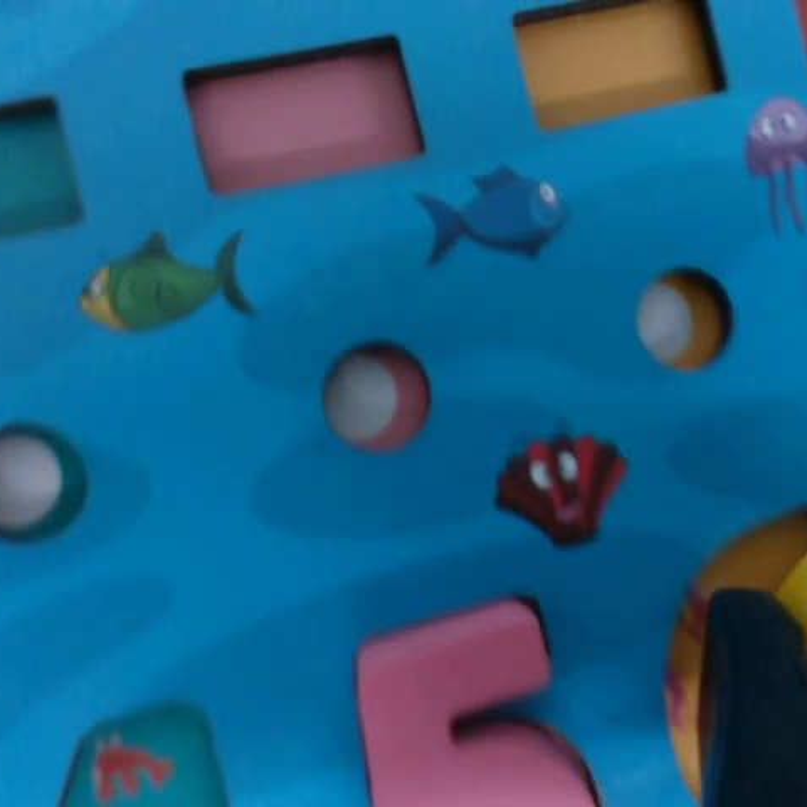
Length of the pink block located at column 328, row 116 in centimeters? I'd guess 2.7cm.
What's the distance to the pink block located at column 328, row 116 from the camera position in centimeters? Maybe 12.8cm.
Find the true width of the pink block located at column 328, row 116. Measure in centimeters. 1.4cm
